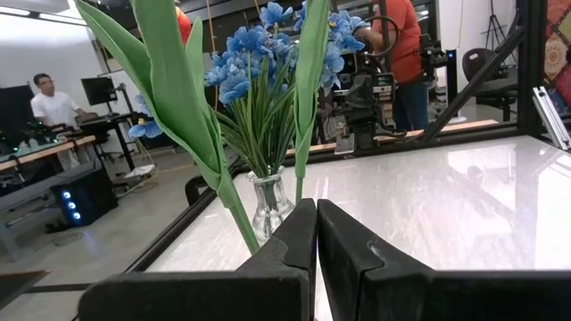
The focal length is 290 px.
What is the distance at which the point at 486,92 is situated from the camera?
2.498 metres

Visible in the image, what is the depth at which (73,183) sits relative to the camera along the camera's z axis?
287.2cm

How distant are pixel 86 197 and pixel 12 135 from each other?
3.232ft

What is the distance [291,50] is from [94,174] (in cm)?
348.9

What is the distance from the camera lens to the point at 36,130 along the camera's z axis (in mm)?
3068

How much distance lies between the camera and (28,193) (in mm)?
2710

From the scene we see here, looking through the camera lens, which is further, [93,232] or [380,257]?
[93,232]

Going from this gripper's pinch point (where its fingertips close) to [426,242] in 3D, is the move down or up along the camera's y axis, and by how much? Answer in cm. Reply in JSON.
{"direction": "down", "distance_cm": 8.7}

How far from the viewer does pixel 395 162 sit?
2.190ft

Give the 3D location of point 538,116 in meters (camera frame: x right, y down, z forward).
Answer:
(0.559, -0.105, 0.639)

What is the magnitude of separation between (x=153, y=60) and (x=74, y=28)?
5.831 m

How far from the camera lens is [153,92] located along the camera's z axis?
0.101 m

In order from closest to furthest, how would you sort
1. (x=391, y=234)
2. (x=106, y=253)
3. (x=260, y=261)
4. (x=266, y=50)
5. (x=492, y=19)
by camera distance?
(x=260, y=261) < (x=266, y=50) < (x=391, y=234) < (x=106, y=253) < (x=492, y=19)

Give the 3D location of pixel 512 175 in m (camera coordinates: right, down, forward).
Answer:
(0.394, 0.021, 0.503)

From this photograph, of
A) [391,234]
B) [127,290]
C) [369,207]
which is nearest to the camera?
[127,290]

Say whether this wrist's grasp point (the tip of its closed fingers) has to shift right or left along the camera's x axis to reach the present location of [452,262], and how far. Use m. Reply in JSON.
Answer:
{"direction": "right", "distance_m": 0.184}

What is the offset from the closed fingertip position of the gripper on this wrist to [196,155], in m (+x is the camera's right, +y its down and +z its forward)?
(-0.045, -0.022, 0.001)

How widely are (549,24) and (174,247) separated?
3940 millimetres

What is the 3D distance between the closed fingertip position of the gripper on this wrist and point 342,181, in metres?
0.530

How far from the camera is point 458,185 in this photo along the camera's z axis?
19.88 inches

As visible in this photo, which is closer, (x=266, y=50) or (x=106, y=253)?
(x=266, y=50)

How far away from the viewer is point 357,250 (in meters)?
0.067

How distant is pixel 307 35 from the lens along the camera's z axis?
0.161 m

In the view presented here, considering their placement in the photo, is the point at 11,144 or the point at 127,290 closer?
the point at 127,290

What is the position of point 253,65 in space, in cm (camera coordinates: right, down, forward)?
(-3.4, -9.6, 28.2)

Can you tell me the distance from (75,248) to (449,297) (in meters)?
3.208

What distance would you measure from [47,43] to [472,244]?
5499mm
